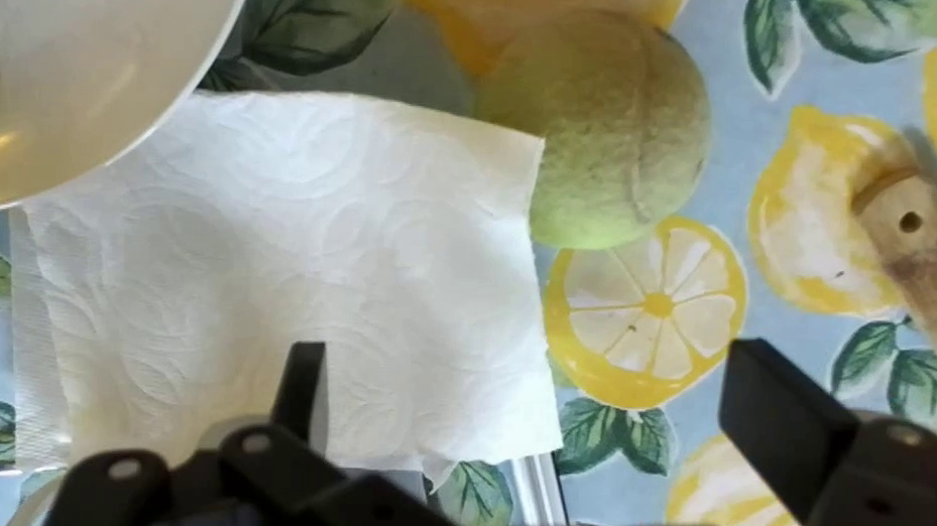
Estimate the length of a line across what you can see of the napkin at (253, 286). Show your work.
True size: about 18.1 cm
Opposite edges: (14, 286), (538, 286)
Apparent size = 538 - 14 = 524 px
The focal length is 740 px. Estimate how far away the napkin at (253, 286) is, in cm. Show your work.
Distance = focal length * true size / apparent size = 740 * 18.1 / 524 = 25.6 cm
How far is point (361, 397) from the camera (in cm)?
27.2
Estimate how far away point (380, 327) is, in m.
0.263
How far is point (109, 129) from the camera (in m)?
0.220
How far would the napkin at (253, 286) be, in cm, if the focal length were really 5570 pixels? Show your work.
Distance = focal length * true size / apparent size = 5570 * 18.1 / 524 = 192.4 cm
